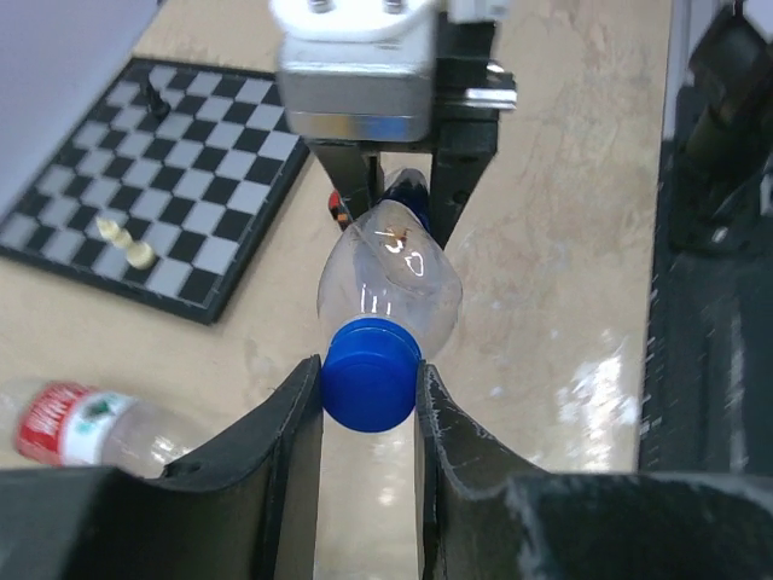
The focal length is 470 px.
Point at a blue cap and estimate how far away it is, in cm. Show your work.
Position in the image: (375, 357)
Edges: (361, 431), (378, 318)
Size in pixels = √((378 - 361)² + (431 - 318)²) = 114 px
Physical size ≈ 3.4 cm
Depth = focal length × physical size / size in pixels = 470 × 3.4 / 114 = 14.0 cm
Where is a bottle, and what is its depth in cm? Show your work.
Position in the image: (390, 286)
Edges: (324, 269), (450, 333)
Size in pixels = √((450 - 324)² + (333 - 269)²) = 141 px
Physical size ≈ 5.6 cm
Depth = focal length × physical size / size in pixels = 470 × 5.6 / 141 = 18.7 cm
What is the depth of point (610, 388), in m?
0.369
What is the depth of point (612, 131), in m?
0.479
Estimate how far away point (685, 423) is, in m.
0.345
